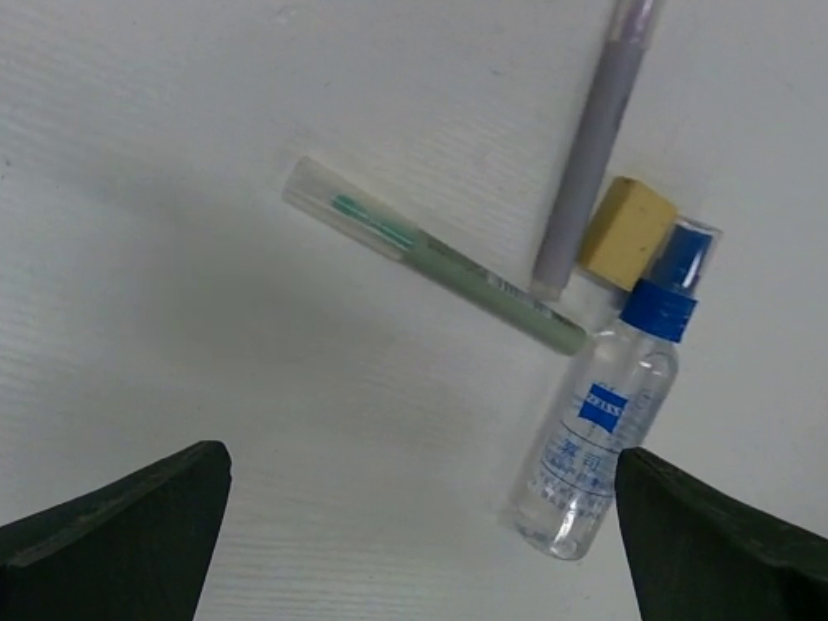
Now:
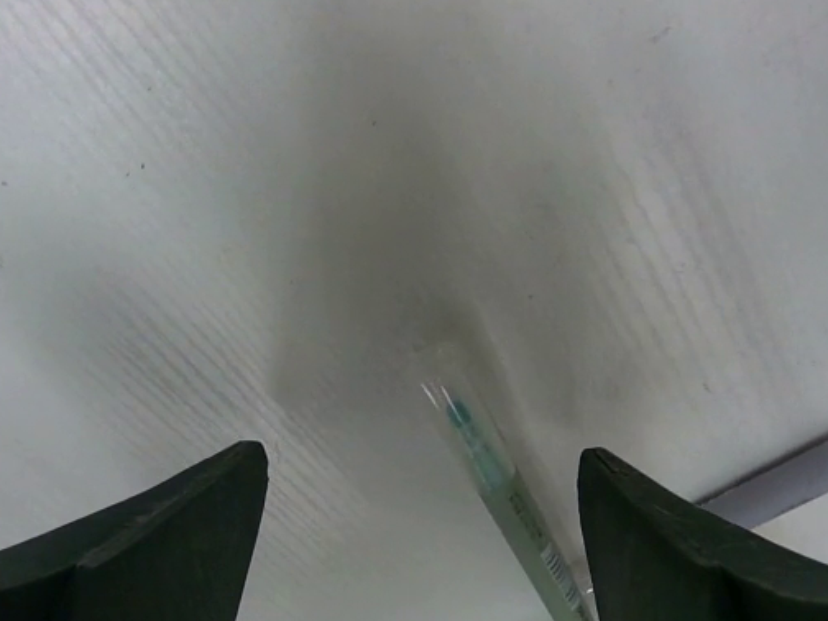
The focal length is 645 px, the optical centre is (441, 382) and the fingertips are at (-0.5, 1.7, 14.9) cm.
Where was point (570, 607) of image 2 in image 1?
[544, 315]
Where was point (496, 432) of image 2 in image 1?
[385, 206]
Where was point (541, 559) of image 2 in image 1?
[489, 284]
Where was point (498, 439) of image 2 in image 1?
[388, 210]
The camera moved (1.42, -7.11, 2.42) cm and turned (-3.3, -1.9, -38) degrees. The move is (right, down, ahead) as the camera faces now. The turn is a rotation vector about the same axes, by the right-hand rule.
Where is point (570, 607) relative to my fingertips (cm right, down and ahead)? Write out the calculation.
Match in image 1: (544, 315)
Lens distortion: small
Without the rotation = (544, 315) rotated by (3.3, 1.9, 38) degrees = (597, 365)
Shift in y = 365 − 607 = -242 px
Pixels from centre = 365 − 382 = -17 px
Depth = (focal length × move down − pixels from centre × move ahead) ÷ shift = (645 × (-7.11) − (-17) × 2.42) ÷ (-242) = (-4585.95 − (-41.14)) ÷ (-242) = -4544.81 ÷ (-242) = 18.8 cm
Right of the camera = (x − centre x) × depth ÷ focal length = (570 − 441) × 18.8 ÷ 645 = 3.8 cm
Down from the camera = (y − centre y) × depth ÷ focal length = (607 − 382) × 18.8 ÷ 645 = 6.6 cm
Offset = (right, down, depth) − fingertips = (3.8, 6.6, 18.8) − (-0.5, 1.7, 14.9) = (4.3, 4.9, 3.9) cm
Is that point where the fingertips would close? no
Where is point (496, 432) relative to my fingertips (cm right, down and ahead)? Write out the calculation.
Match in image 1: (385, 206)
Lens distortion: small
Without the rotation = (385, 206) rotated by (3.3, 1.9, 38) degrees = (539, 178)
Shift in y = 178 − 432 = -254 px
Pixels from centre = 178 − 382 = -204 px
Depth = (focal length × move down − pixels from centre × move ahead) ÷ shift = (645 × (-7.11) − (-204) × 2.42) ÷ (-254) = (-4585.95 − (-493.68)) ÷ (-254) = -4092.27 ÷ (-254) = 16.1 cm
Right of the camera = (x − centre x) × depth ÷ focal length = (496 − 441) × 16.1 ÷ 645 = 1.4 cm
Down from the camera = (y − centre y) × depth ÷ focal length = (432 − 382) × 16.1 ÷ 645 = 1.2 cm
Offset = (right, down, depth) − fingertips = (1.4, 1.2, 16.1) − (-0.5, 1.7, 14.9) = (1.9, -0.5, 1.2) cm
Is that point where the fingertips would close? maybe
